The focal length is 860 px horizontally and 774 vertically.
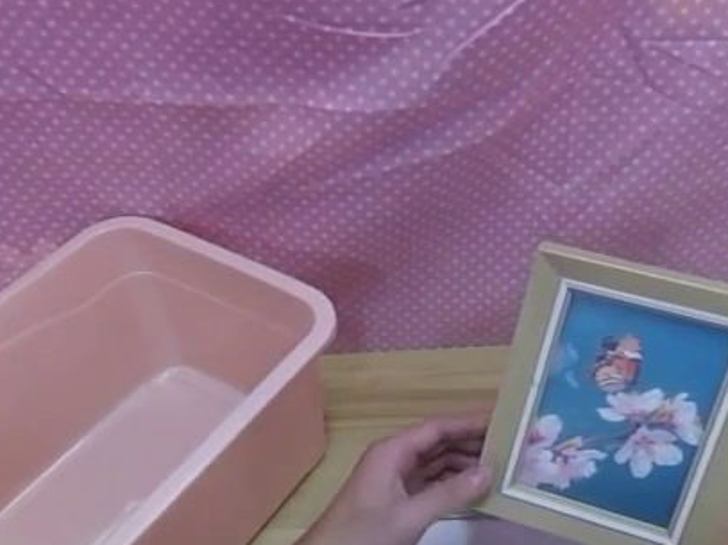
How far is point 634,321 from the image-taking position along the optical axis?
1.586 ft

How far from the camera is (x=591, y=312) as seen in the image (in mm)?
493

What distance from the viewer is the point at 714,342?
469mm

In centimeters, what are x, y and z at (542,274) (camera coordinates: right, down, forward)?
(10.1, 0.1, 48.3)

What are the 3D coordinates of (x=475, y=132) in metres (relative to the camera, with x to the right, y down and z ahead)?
(0.075, -0.104, 0.573)

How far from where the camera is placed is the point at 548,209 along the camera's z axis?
64.8cm

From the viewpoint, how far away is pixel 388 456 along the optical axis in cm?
52.9

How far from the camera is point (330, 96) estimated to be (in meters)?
0.56

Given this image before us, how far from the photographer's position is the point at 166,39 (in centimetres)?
54.1

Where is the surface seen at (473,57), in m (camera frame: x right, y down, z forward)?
(0.066, -0.142, 0.513)

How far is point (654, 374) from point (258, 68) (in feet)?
1.05

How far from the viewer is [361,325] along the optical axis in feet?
2.44

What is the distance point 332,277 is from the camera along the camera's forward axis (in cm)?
68.5

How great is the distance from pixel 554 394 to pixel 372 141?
218 mm

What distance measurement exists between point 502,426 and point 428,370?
0.24 meters

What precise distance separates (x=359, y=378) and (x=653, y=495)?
11.57 inches
